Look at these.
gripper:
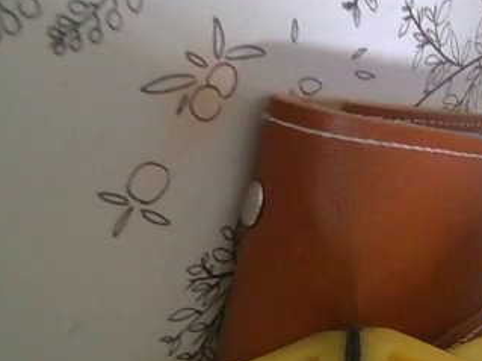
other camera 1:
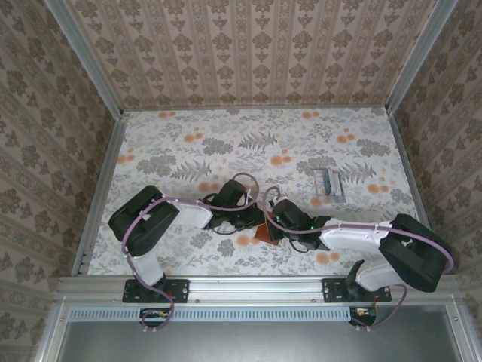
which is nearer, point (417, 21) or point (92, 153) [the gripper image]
point (92, 153)

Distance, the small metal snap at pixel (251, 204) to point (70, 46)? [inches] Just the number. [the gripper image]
1.3

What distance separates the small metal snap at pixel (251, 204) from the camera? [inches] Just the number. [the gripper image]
3.4

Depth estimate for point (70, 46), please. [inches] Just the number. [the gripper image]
2.6

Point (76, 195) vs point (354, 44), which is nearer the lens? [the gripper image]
point (76, 195)

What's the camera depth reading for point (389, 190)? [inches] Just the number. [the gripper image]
3.5

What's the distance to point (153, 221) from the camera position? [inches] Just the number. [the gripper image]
3.1

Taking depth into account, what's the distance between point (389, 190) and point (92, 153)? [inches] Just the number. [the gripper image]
1.7

